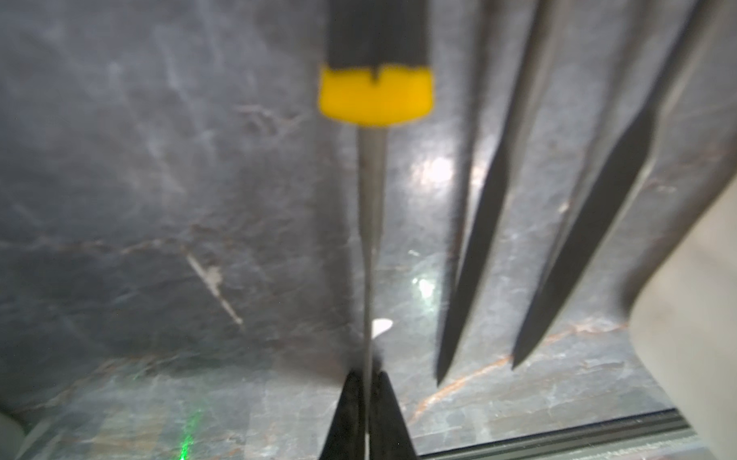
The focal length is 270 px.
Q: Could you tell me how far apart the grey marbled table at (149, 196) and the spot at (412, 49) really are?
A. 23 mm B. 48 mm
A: B.
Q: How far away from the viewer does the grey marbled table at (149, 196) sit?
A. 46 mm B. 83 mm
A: A.
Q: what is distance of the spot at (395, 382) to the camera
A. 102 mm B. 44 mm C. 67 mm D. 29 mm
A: A.
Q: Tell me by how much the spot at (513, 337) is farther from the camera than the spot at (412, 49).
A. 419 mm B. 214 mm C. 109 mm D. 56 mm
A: D.
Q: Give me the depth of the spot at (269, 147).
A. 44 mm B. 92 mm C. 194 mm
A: A.
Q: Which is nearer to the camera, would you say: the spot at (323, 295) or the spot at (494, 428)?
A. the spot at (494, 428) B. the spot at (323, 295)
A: B.
